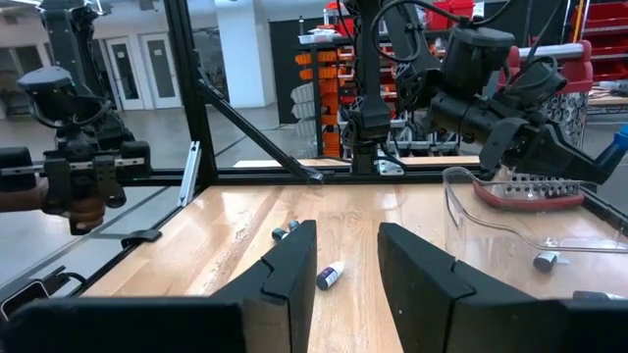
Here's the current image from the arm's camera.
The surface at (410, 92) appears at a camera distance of 45.4 cm.
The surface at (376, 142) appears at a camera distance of 67.2 cm.
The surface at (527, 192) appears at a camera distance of 52.2 cm.
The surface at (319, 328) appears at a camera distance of 33.3 cm.
